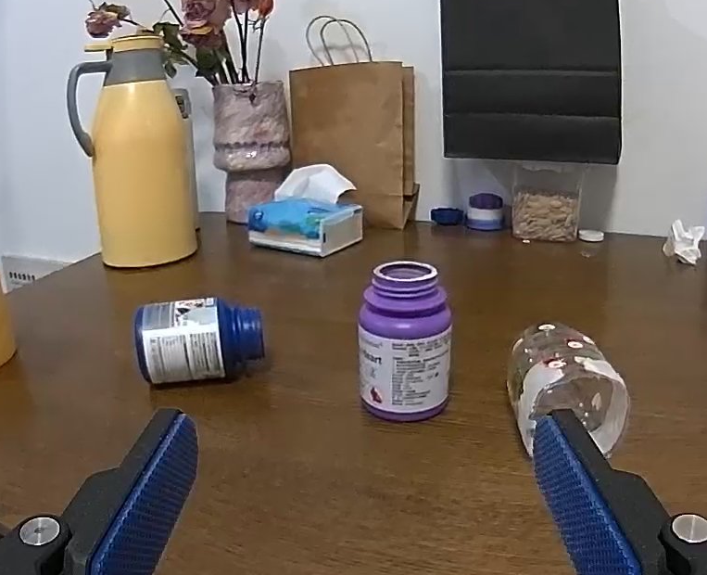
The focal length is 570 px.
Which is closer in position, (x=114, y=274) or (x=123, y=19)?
(x=114, y=274)

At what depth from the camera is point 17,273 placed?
1379 mm

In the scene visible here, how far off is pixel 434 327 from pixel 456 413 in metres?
0.07

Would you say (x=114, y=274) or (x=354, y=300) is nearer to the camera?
(x=354, y=300)

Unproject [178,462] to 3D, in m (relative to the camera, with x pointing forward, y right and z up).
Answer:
(0.107, -0.035, -0.035)

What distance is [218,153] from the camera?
919mm

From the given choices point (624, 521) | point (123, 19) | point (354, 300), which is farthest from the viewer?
point (123, 19)

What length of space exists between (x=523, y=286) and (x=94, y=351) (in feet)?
1.51

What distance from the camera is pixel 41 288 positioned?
659 mm

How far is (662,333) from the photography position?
48.8 cm

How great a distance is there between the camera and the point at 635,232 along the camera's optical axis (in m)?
0.84

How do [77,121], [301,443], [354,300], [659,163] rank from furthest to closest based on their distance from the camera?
[659,163], [77,121], [354,300], [301,443]

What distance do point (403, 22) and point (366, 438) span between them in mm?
722

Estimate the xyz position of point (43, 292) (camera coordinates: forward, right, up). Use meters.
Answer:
(0.651, -0.395, -0.010)

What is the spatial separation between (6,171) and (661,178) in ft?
4.91

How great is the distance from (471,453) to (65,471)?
26.2 centimetres

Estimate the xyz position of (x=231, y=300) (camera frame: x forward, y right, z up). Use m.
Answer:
(0.615, -0.134, -0.015)

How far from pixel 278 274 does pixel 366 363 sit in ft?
1.10

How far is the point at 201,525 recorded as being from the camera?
0.942ft

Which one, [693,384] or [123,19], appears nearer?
[693,384]

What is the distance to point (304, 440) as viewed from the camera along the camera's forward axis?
367mm

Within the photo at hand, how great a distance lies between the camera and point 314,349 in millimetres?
498

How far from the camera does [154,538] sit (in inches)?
3.59
